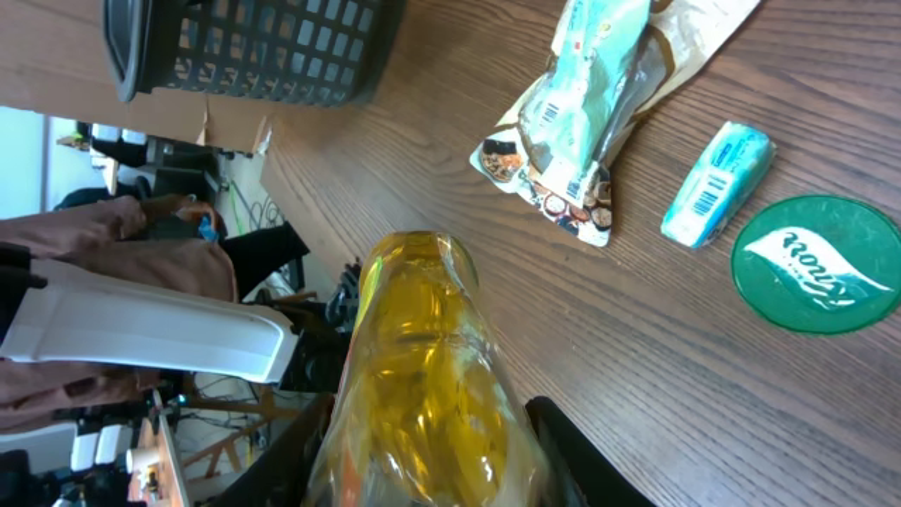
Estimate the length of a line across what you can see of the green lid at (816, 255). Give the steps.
True size ≈ 6.2 cm
Edges: (816, 196), (816, 333)
Size in pixels = 333 − 196 = 137 px
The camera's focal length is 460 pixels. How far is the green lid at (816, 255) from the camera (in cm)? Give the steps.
Distance from the camera = focal length × true size / size in pixels = 460 × 6.2 / 137 = 20.8 cm
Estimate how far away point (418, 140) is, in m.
0.550
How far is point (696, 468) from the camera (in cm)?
31.7
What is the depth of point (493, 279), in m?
0.459
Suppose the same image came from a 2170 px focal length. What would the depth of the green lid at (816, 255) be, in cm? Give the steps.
Distance from the camera = focal length × true size / size in pixels = 2170 × 6.2 / 137 = 98.2 cm
